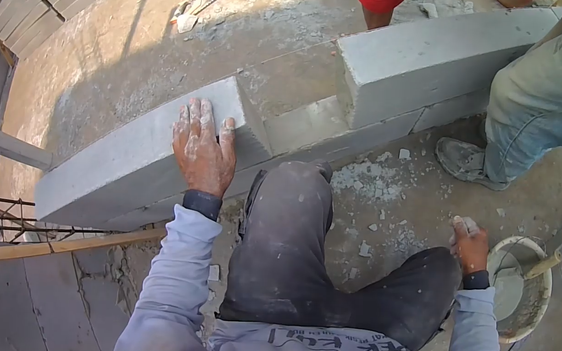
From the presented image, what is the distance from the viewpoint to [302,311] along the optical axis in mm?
412

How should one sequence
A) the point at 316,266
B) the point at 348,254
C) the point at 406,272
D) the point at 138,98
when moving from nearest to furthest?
the point at 316,266 < the point at 406,272 < the point at 348,254 < the point at 138,98

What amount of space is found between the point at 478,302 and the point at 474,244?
0.10 metres

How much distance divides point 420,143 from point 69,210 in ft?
3.23

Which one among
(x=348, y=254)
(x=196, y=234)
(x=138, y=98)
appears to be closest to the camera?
(x=196, y=234)

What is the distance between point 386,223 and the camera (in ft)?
2.45

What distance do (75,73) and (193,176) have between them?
1.18 metres

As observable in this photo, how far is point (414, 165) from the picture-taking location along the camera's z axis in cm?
75.9

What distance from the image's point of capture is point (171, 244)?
0.37 metres

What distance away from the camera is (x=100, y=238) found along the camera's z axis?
1.744ft

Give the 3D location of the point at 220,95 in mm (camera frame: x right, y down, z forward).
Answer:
(-100, -127, 438)

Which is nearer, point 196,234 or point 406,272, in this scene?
point 196,234

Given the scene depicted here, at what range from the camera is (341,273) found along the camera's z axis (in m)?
0.74

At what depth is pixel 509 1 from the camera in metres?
0.69

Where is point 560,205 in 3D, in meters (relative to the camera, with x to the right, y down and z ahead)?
(0.936, 0.118, 0.604)

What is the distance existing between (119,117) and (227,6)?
590 millimetres

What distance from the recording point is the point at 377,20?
0.56m

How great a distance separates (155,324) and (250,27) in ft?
3.12

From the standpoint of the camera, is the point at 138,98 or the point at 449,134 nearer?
the point at 449,134

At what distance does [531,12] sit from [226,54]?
3.035 ft

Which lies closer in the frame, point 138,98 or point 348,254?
point 348,254

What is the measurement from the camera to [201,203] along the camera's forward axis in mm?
394

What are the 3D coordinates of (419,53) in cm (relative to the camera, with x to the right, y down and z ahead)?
(22.3, -20.2, 39.4)
